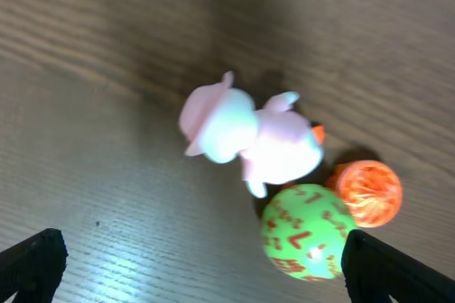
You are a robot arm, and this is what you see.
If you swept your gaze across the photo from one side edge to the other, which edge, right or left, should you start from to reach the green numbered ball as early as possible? Right.
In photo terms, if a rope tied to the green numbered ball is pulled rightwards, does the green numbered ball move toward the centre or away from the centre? Away from the centre.
